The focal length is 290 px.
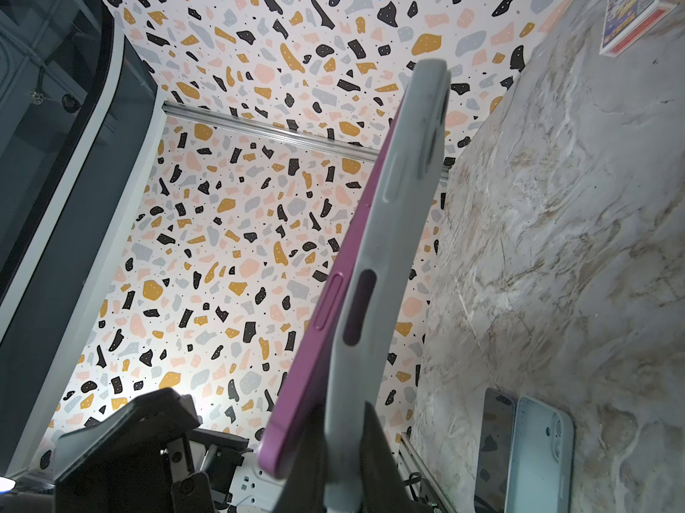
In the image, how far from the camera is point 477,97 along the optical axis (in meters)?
0.65

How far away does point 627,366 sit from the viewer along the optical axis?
0.751 ft

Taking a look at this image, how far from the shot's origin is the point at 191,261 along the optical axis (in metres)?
0.89

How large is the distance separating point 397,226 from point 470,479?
0.47m

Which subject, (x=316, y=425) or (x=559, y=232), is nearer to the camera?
(x=316, y=425)

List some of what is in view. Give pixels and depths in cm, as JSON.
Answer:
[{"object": "pale grey-blue phone case", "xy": [388, 249], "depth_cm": 8.6}, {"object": "dark phone", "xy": [494, 449], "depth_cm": 36.1}, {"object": "empty pale case", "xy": [539, 452], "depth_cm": 29.3}]

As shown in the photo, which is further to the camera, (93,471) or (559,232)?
(559,232)

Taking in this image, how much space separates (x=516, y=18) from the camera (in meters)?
0.49

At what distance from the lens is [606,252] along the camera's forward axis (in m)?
0.27

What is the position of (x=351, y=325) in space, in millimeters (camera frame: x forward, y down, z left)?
(80, 18, -2)

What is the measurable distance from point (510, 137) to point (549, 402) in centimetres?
41.7

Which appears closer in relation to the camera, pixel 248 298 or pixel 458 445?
pixel 458 445

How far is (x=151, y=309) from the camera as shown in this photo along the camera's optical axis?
0.86 m

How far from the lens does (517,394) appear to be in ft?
1.15

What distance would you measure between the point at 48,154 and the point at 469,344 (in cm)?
291.1

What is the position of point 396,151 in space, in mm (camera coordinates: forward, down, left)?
(96, -33, -18)

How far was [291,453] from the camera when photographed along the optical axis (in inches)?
3.15

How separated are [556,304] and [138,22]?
102.2cm
